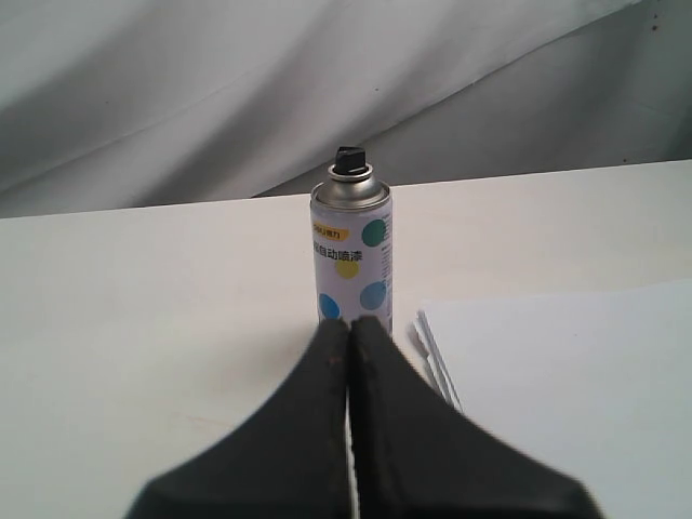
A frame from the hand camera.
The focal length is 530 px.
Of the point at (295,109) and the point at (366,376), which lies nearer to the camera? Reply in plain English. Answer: The point at (366,376) is the nearer one.
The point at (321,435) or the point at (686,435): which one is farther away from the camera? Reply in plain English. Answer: My answer is the point at (686,435).
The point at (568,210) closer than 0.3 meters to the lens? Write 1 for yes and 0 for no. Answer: 0
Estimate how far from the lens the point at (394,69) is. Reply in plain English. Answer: 0.911 meters from the camera.
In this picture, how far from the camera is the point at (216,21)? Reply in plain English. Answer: 0.790 meters.
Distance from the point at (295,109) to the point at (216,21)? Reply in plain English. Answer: The distance is about 0.180 meters.
